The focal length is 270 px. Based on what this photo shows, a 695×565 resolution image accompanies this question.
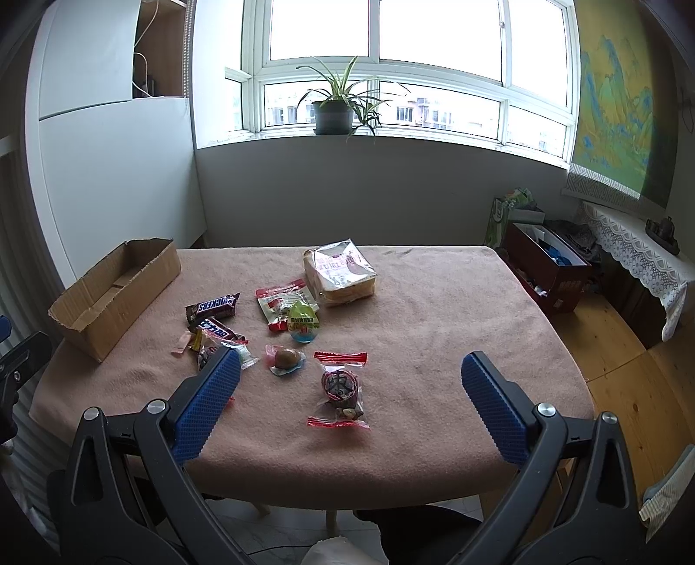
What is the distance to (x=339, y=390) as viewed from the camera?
0.231 m

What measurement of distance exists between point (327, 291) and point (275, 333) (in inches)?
3.51

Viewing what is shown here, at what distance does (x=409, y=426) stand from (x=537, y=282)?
0.725m

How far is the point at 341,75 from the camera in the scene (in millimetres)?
1252

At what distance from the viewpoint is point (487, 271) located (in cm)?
45.1

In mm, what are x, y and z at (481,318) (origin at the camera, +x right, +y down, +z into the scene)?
(192, 64, 349)

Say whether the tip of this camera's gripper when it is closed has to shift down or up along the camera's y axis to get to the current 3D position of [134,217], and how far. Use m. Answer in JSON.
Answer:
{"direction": "up", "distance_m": 0.184}

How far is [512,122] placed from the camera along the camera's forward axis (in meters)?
1.393

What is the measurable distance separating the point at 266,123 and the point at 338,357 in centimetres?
163.1

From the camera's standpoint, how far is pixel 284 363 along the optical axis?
0.276 metres

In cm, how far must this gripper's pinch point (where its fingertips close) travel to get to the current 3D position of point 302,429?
14.9

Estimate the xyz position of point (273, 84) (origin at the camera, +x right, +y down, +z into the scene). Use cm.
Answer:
(-45.9, -115.8, 128.8)

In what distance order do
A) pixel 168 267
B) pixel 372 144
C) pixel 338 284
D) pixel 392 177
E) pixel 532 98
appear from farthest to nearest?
pixel 532 98, pixel 392 177, pixel 372 144, pixel 168 267, pixel 338 284

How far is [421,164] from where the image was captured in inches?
33.50

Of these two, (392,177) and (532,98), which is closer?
(392,177)

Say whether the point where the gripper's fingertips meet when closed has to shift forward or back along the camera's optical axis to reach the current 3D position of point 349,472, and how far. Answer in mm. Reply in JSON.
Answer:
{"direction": "forward", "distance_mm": 55}

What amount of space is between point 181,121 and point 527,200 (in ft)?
4.123

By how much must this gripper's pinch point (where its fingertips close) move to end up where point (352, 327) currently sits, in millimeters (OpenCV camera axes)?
(3, 32, 213)

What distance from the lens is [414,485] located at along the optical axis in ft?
0.577

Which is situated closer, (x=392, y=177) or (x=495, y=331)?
(x=495, y=331)

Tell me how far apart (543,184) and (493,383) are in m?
1.186

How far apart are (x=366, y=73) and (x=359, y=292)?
1.479 meters

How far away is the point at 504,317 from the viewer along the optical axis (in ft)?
1.126

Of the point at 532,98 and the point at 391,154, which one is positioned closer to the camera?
the point at 391,154

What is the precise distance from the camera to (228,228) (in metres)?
0.950

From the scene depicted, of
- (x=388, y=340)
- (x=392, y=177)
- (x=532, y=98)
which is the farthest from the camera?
(x=532, y=98)

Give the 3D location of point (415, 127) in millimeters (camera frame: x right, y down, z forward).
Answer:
(408, -906, 1442)
